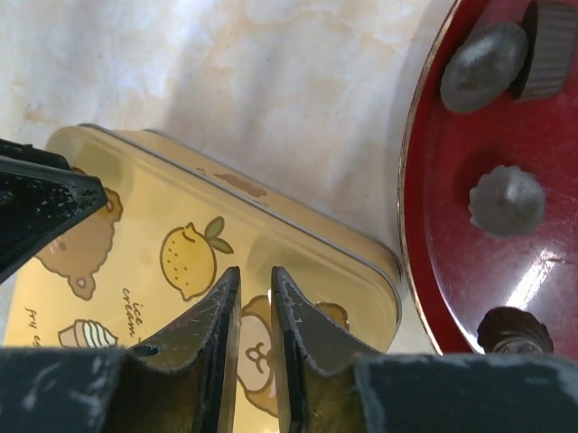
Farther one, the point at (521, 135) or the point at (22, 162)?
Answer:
The point at (521, 135).
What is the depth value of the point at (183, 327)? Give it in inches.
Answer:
3.4 in.
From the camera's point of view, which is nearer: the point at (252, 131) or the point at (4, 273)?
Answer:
The point at (4, 273).
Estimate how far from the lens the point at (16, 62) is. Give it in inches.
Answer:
10.0 in.
